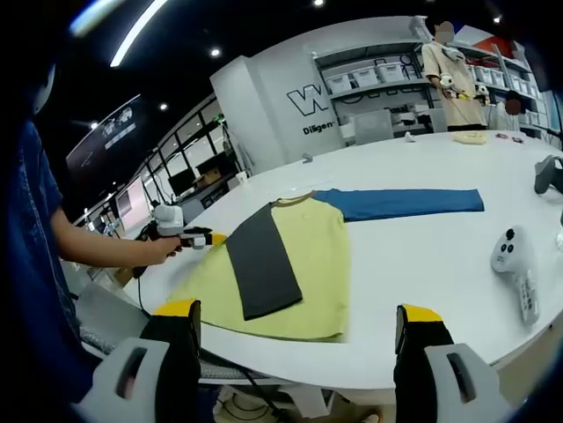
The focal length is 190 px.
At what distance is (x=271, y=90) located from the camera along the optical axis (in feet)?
7.964

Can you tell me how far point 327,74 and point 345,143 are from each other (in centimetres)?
119.2

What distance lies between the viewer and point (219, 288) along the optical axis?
311 mm

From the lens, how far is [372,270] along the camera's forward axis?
0.230m

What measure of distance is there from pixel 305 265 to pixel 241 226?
292 millimetres

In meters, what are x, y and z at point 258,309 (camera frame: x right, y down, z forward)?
(-0.047, 0.123, 0.236)

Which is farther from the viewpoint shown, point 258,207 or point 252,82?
point 252,82

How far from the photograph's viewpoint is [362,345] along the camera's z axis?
5.75 inches

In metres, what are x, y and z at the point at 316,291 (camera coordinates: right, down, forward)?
(0.032, 0.093, 0.234)

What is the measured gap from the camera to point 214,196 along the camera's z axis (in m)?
2.515

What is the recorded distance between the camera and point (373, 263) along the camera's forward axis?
0.784 feet

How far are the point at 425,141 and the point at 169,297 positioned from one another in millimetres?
1192

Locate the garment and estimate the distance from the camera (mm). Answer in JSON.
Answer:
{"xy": [299, 256], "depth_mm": 317}

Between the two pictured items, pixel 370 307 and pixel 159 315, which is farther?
pixel 370 307

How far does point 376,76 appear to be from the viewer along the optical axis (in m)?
1.516

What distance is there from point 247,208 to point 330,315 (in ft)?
1.852

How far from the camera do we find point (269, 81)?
2.350m

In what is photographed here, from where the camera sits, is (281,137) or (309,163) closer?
(309,163)
